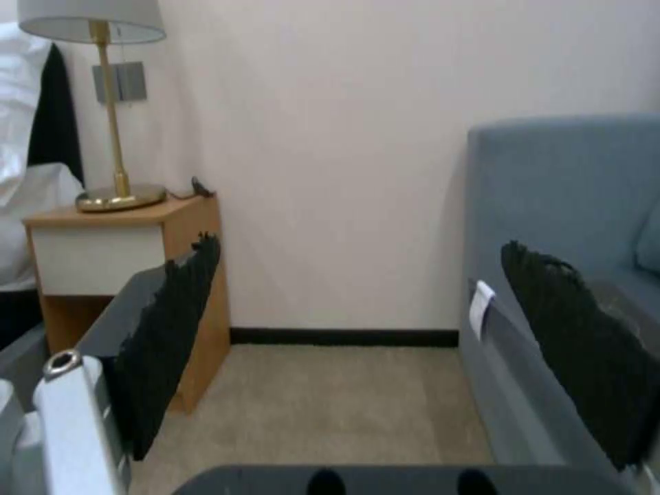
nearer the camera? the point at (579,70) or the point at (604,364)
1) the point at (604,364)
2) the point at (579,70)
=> 1
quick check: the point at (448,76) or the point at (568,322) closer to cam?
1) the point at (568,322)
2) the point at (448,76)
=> 1
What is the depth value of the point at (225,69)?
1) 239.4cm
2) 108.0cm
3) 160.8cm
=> 2
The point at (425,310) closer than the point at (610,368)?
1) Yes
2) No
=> 2
